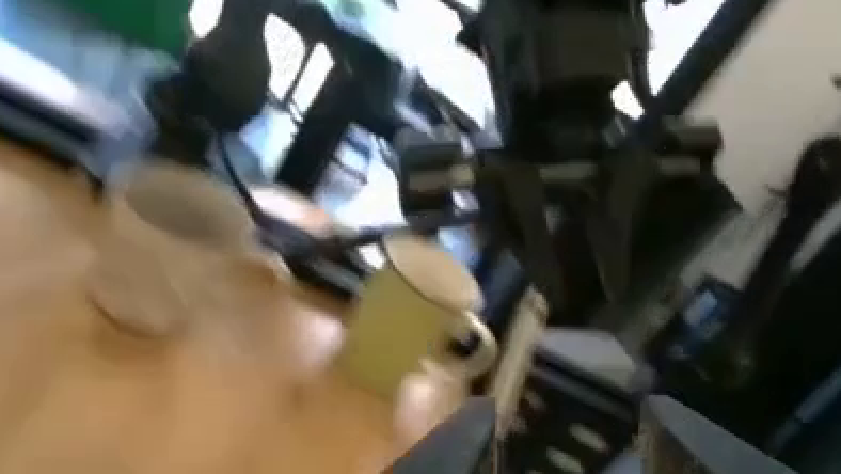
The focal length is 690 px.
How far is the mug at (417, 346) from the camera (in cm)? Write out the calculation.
Real size ~ 13.5 cm
Edge pixels: (396, 393), (457, 261)
Size in the image = sqrt((457 - 396)**2 + (393 - 261)**2) = 145 px
Distance = focal length * real size / size in the image = 690 * 13.5 / 145 = 64.2 cm
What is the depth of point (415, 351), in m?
0.61
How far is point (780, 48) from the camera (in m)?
3.34
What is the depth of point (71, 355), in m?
0.47
